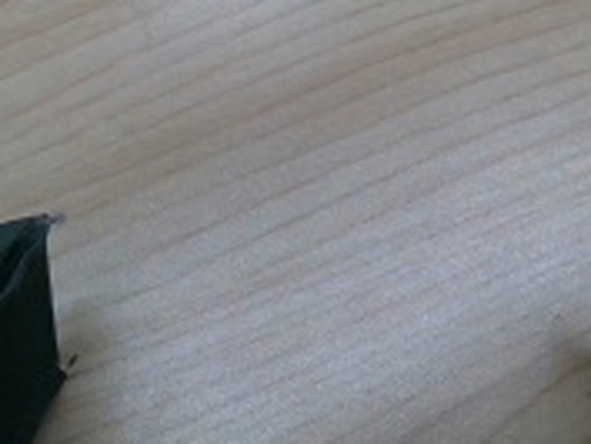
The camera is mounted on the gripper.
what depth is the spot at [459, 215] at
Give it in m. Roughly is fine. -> 0.12 m.
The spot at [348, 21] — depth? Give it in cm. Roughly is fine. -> 13 cm.
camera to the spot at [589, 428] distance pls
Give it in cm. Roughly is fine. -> 10 cm.
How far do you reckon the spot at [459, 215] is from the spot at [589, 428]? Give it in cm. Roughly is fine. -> 4 cm.
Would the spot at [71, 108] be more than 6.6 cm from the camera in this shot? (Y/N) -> Y.
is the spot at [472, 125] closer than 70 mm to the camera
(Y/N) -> N.
